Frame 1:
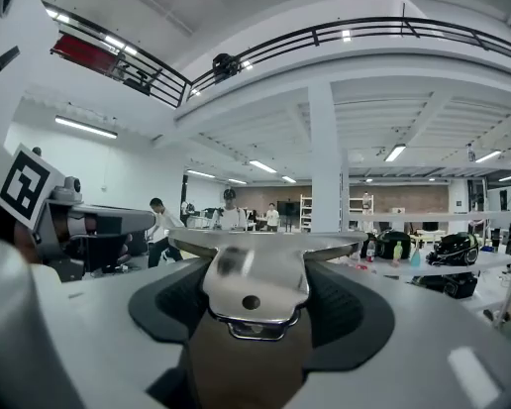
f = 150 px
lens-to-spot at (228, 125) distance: 2.25 m
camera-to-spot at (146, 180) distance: 2.84 m
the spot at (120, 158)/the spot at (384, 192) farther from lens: The spot at (384, 192)
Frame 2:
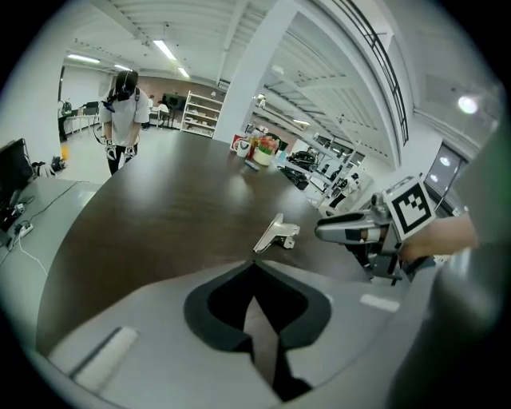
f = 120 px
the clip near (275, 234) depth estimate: 0.27 m
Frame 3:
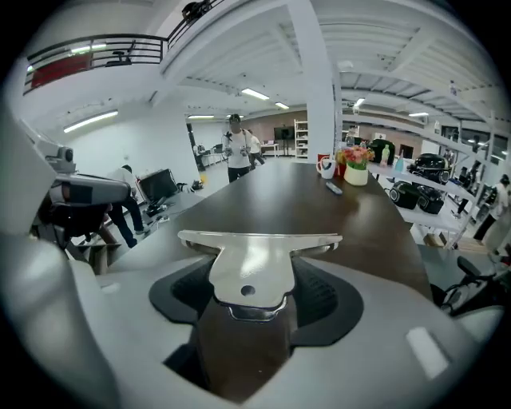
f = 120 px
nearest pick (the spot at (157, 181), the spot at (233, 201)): The spot at (233, 201)
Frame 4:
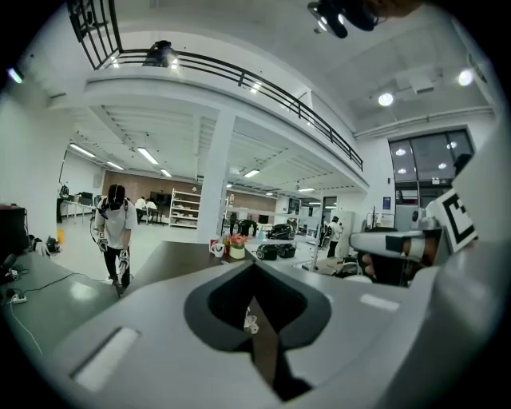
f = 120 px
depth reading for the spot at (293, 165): 3.07 m
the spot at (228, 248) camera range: 0.93 m
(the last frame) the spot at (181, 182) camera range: 4.65 m
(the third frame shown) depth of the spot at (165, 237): 0.33 m
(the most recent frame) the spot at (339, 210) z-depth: 3.98 m
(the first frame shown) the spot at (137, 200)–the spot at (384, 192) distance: 6.84 m
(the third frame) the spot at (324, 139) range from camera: 0.79 m
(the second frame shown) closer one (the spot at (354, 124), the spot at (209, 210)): The spot at (209, 210)
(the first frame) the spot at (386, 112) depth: 1.37 m
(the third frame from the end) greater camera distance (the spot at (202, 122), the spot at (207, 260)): The spot at (202, 122)
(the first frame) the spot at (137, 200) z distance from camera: 2.73 m
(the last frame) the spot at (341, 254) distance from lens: 3.65 m
